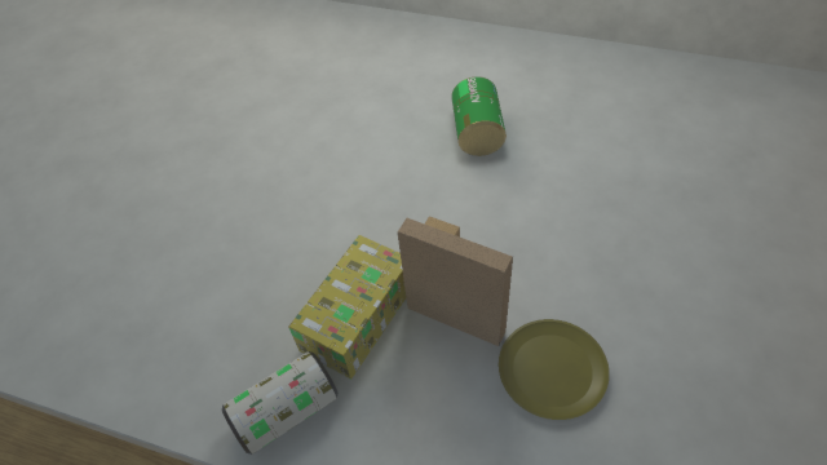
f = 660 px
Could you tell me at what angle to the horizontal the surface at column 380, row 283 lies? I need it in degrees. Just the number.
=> 0
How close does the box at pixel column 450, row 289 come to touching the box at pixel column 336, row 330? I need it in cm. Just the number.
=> 1
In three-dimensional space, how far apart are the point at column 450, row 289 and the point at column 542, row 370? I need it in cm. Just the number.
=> 15
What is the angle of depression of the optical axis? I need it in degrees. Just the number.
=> 53
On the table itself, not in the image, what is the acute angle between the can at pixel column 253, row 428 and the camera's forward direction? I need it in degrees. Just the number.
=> 60
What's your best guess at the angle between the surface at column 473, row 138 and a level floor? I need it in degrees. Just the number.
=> 90
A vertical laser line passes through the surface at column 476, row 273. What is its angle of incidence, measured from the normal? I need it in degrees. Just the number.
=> 90
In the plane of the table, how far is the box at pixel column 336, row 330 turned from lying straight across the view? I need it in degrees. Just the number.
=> 60
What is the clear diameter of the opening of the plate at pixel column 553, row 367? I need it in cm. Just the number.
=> 13
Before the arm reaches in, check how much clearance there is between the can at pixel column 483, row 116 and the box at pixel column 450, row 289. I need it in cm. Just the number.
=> 26
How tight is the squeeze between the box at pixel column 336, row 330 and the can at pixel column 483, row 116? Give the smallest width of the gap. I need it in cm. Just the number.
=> 24
